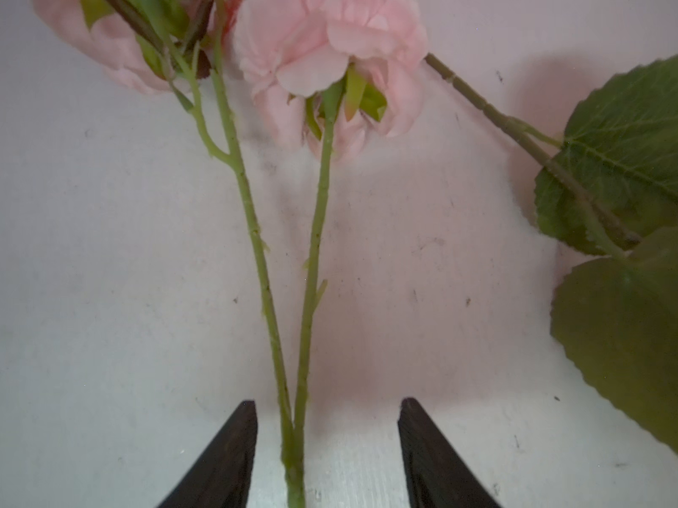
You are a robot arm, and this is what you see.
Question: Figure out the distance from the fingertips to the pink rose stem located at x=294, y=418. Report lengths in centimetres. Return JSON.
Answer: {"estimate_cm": 3.8}

